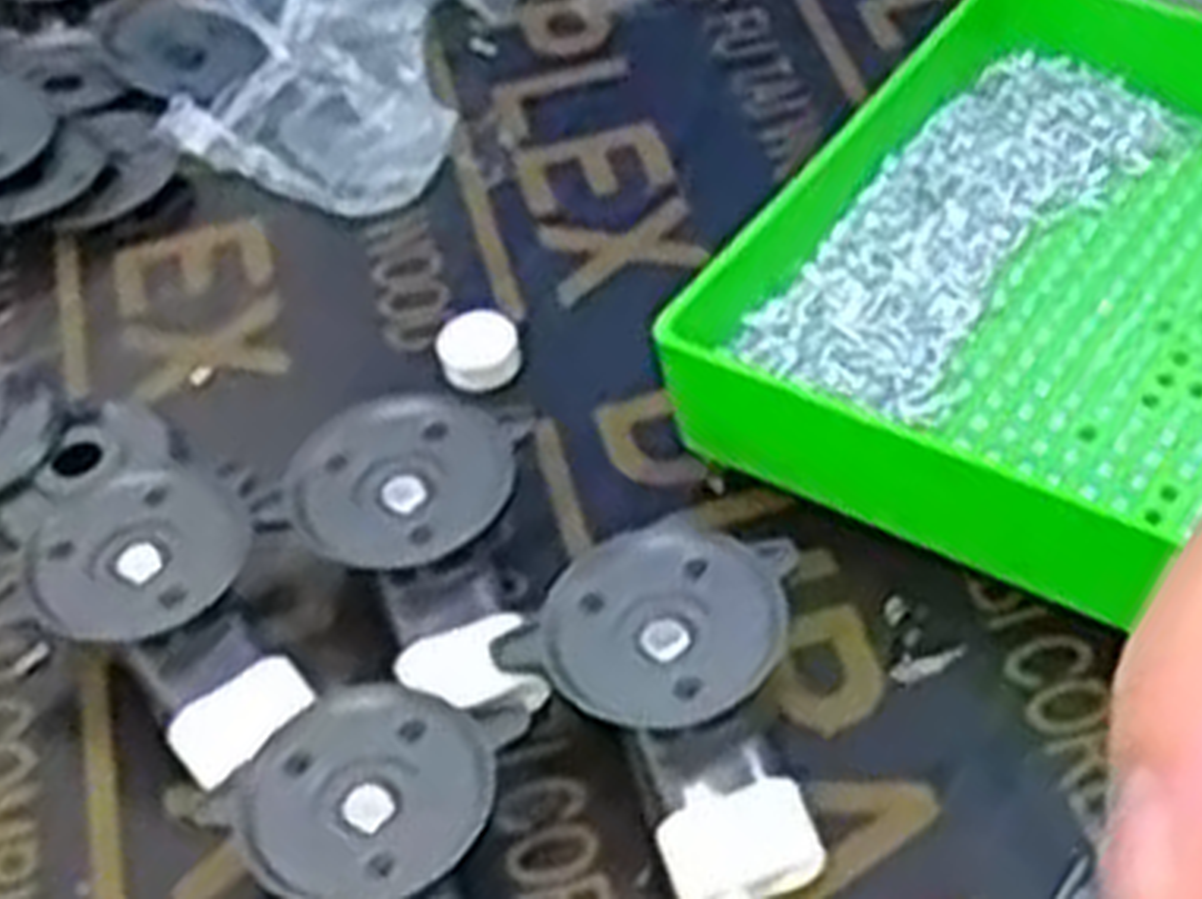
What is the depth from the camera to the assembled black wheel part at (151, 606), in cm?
41.9
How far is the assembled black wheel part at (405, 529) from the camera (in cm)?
42.3
